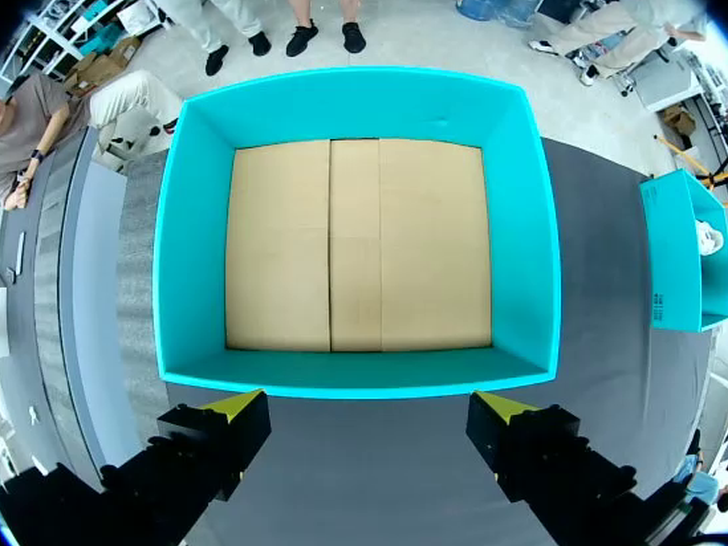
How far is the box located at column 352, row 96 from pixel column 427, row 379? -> 29.2 centimetres
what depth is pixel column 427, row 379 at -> 22.0 centimetres
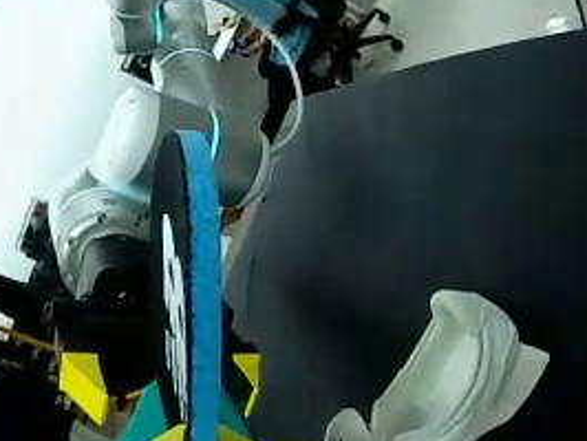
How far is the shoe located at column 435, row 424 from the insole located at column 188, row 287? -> 29.7 centimetres
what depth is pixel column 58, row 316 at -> 25.7 centimetres
